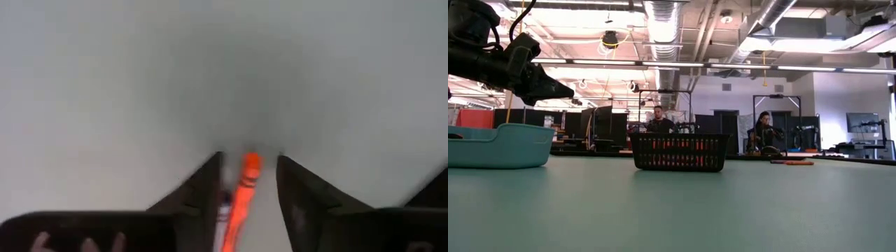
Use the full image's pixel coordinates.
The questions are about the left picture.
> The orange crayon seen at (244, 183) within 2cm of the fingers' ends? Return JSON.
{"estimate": true}
